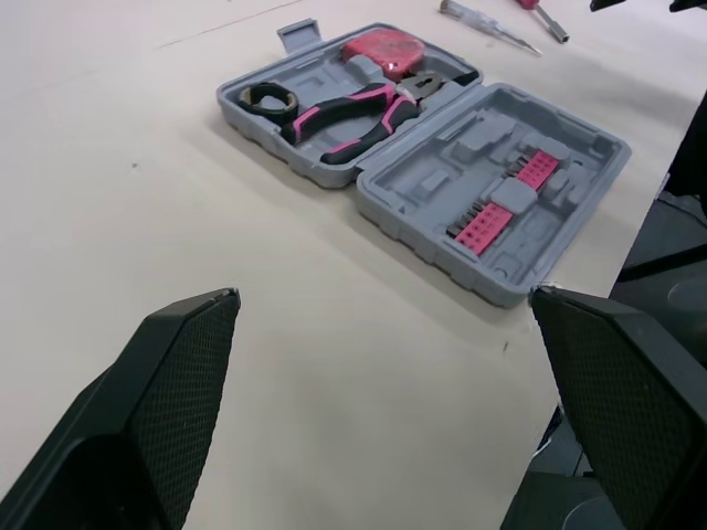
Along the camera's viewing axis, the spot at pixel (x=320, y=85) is 334 millimetres out.
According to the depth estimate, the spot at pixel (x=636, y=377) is 66 millimetres from the camera.
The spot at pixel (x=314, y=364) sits 205 millimetres from the camera.
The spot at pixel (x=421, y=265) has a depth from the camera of 249 millimetres.
